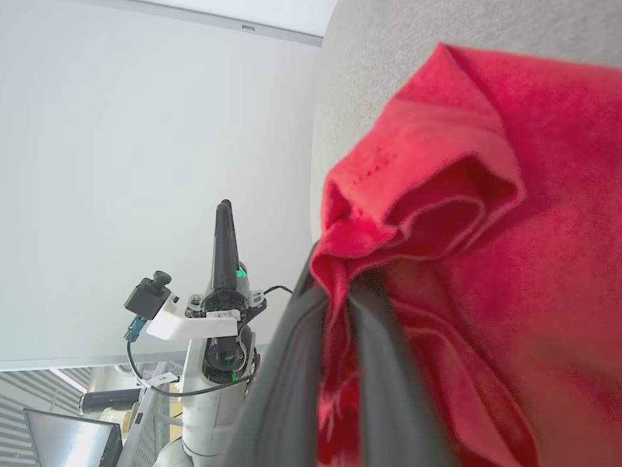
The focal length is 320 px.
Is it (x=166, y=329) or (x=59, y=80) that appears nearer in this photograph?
(x=166, y=329)

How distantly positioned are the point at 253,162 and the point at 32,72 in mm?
468

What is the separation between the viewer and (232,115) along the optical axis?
0.749m

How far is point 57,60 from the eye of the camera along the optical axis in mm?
661

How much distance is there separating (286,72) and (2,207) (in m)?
0.667

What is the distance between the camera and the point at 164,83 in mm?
711

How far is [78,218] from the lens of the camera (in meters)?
0.710

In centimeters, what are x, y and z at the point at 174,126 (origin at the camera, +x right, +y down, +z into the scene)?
(-30.3, -24.0, 72.6)

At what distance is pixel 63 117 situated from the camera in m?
0.678

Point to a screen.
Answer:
(74, 444)

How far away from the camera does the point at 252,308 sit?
342 mm

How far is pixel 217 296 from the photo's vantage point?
31.9cm

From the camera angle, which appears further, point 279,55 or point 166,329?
point 279,55

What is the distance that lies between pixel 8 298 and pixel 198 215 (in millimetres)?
437

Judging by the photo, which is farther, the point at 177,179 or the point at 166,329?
the point at 177,179

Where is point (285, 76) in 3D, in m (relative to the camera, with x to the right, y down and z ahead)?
(-0.059, -0.373, 0.747)

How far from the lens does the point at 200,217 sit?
2.476 ft

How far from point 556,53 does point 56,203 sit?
33.96 inches

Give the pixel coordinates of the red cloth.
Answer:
(540, 259)
